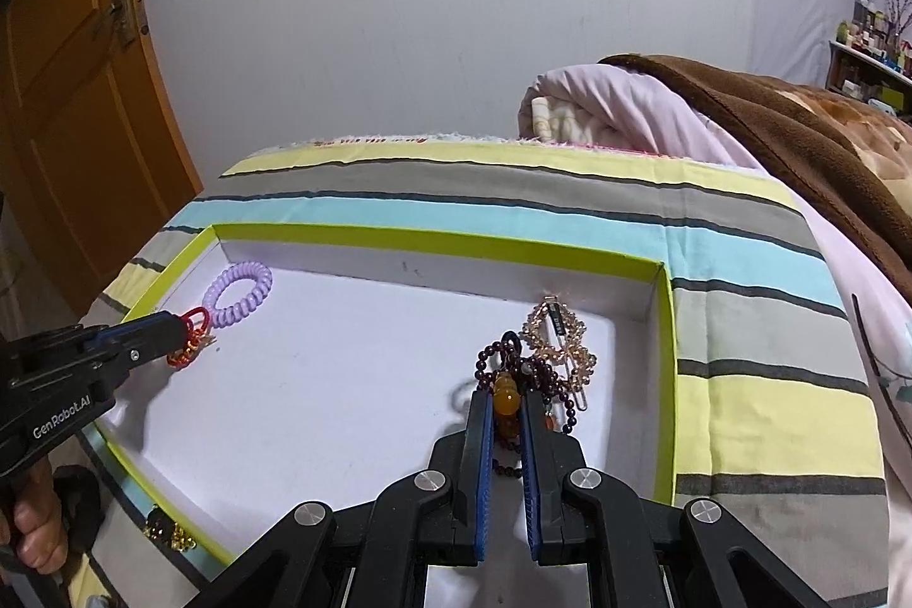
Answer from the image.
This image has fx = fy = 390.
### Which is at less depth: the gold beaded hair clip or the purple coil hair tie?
the gold beaded hair clip

